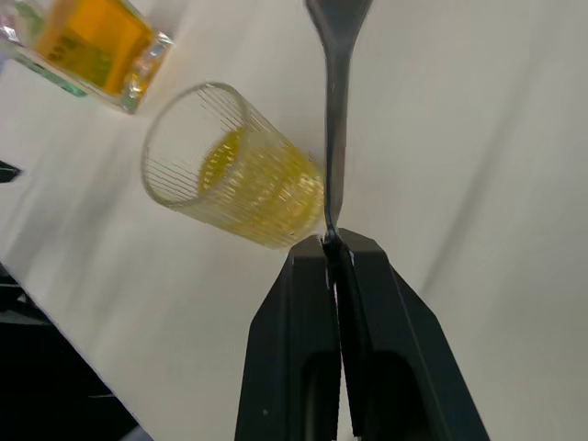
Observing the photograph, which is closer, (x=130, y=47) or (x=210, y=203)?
(x=210, y=203)

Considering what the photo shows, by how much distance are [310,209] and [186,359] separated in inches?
5.44

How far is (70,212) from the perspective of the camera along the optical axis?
1.209 ft

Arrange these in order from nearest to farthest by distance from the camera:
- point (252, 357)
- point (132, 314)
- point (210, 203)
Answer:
point (252, 357) < point (210, 203) < point (132, 314)

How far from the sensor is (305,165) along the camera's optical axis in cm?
22.6

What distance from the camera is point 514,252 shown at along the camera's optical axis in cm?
18.3

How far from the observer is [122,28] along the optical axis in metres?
0.332

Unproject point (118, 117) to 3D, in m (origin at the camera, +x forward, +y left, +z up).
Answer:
(0.379, 0.184, 0.107)

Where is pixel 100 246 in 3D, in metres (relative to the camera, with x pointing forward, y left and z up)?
(0.332, 0.177, -0.026)

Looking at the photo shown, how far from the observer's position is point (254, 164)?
0.177 m

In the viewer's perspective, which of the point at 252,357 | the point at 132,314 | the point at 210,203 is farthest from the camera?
the point at 132,314

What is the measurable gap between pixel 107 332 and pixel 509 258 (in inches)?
11.70

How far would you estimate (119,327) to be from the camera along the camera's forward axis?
29.2 centimetres

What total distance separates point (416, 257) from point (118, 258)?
251 mm

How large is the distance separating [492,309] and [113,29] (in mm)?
371

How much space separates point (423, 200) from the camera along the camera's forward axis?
21.1 cm

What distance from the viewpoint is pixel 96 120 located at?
39.7 centimetres

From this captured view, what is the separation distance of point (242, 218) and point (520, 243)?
14.4cm

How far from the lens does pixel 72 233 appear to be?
0.356 m

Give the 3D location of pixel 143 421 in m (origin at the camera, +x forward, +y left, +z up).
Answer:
(0.256, 0.106, -0.144)

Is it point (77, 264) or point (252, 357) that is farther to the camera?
point (77, 264)

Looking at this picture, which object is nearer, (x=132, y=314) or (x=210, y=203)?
(x=210, y=203)

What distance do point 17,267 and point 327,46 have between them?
0.434m
